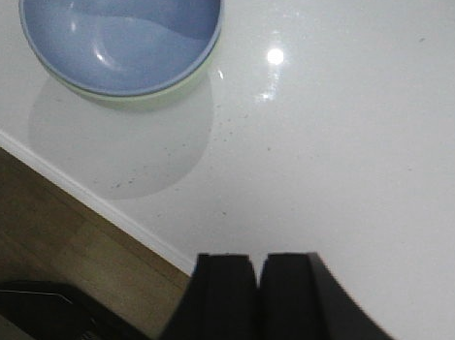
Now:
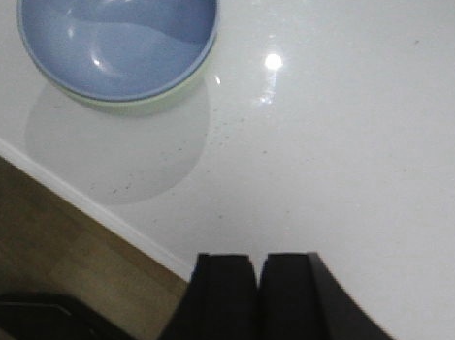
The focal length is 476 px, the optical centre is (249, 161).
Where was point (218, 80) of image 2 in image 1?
[222, 76]
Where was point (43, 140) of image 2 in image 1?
[46, 135]
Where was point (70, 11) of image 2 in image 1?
[72, 4]
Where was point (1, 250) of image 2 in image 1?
[3, 239]
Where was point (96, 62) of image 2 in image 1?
[99, 56]
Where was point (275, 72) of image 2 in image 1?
[278, 68]
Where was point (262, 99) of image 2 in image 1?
[265, 95]
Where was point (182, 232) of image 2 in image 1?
[184, 228]
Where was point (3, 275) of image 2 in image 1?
[5, 264]
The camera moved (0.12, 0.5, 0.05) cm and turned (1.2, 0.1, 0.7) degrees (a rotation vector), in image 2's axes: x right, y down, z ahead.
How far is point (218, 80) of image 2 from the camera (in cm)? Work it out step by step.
Same point in image 1: (222, 76)
Lens distortion: small
Without the rotation = (222, 76) rotated by (-1.2, -0.1, -0.7) degrees = (220, 87)
Disparity in y = 87 - 80 = 7 px, too small to triangulate
Depth ~ 39.1 cm
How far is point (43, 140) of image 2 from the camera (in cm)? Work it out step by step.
Same point in image 1: (46, 135)
Lens distortion: small
Without the rotation = (46, 135) rotated by (-1.2, -0.1, -0.7) degrees = (45, 147)
Disparity in y = 147 - 140 = 7 px, too small to triangulate
Depth ~ 36.5 cm
